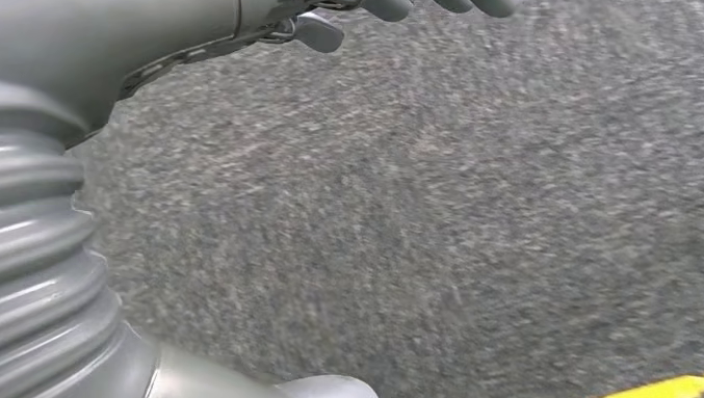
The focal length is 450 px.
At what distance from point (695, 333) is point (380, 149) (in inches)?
14.34

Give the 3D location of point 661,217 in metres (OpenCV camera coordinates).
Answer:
(0.308, 0.018, 0.424)

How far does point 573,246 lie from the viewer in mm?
441

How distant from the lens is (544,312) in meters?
0.44

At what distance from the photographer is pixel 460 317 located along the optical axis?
1.511 feet

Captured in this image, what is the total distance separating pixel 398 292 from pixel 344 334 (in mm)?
75

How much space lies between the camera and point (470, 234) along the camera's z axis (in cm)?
46.7

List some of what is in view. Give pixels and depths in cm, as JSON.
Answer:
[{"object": "carpet", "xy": [525, 218], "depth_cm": 45.6}]

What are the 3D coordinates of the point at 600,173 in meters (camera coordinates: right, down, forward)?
(0.254, -0.027, 0.442)

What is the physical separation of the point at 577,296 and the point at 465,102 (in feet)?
0.77

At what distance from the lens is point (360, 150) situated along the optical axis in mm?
506

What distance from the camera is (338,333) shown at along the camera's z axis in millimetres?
490

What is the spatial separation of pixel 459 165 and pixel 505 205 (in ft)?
0.21

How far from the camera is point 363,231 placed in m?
0.50

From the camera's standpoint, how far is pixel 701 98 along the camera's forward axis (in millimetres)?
426
